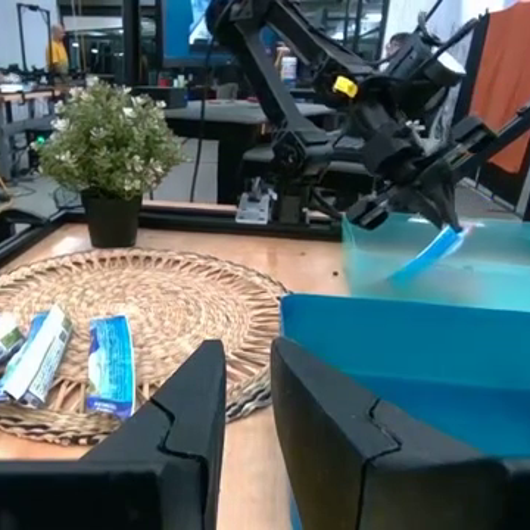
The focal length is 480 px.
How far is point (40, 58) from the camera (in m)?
4.344
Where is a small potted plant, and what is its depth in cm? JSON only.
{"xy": [109, 153], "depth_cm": 58.9}
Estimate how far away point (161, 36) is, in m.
1.078
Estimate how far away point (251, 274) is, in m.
0.598
